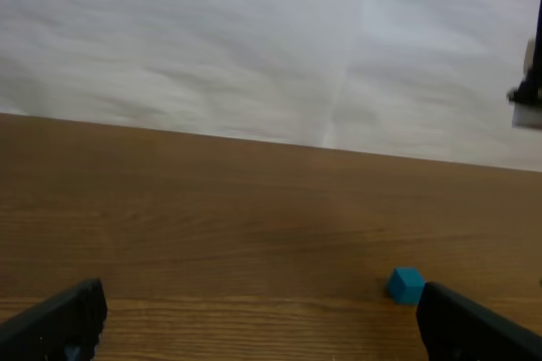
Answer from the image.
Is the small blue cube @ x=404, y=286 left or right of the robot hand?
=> Right.
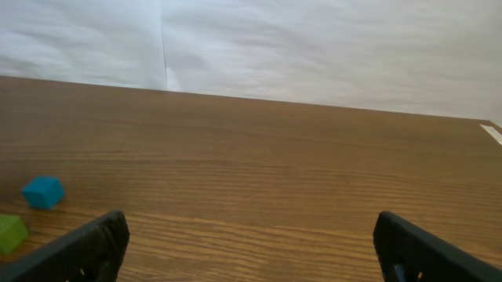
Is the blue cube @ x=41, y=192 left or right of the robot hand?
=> Left.
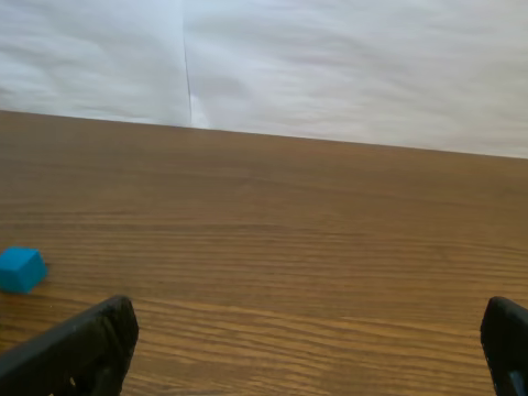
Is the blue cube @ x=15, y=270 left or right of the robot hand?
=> Left.
